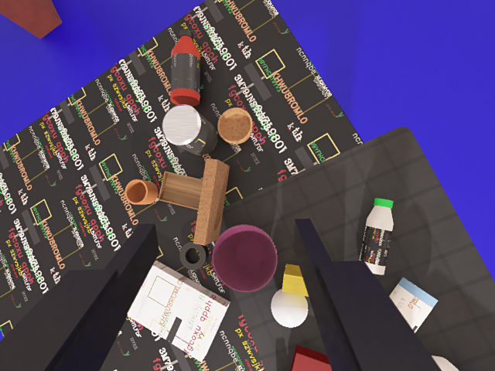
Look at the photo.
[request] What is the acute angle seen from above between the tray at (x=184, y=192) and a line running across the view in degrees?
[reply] 13°
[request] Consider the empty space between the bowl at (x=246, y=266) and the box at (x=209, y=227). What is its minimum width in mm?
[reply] 11 mm
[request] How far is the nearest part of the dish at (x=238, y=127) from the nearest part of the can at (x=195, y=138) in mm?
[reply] 7 mm
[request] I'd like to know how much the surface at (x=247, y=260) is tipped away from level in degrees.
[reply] 0°
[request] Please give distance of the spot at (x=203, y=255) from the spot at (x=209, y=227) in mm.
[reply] 86 mm
